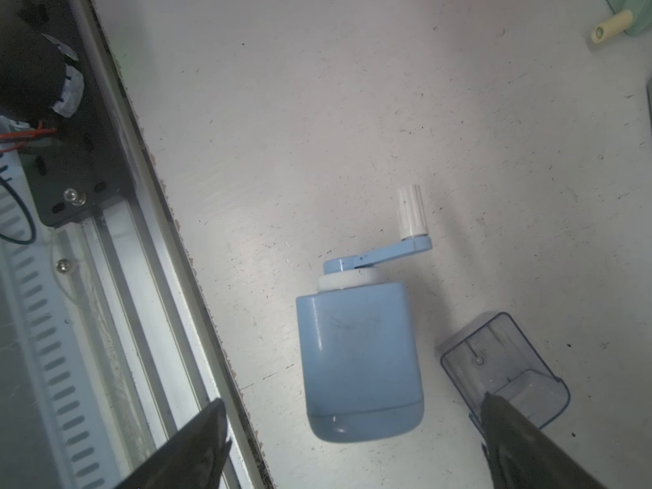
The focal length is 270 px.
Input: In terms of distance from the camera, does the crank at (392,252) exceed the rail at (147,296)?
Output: no
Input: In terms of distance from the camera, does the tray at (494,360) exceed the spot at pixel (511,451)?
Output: yes
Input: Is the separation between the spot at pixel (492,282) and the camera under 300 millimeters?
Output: yes
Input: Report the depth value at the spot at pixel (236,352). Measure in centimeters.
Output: 20.0 centimeters
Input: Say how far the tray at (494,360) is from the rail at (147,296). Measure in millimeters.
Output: 255 millimeters
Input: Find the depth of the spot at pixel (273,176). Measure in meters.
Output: 0.210 meters
